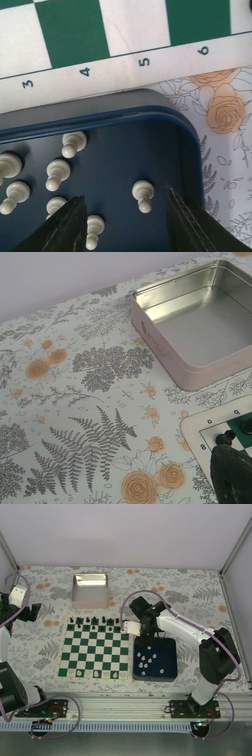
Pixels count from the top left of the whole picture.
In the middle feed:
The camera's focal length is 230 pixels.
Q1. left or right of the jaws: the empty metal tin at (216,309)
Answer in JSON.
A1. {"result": "right"}

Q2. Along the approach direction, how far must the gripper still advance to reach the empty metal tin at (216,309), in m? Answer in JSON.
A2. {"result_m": 0.343}

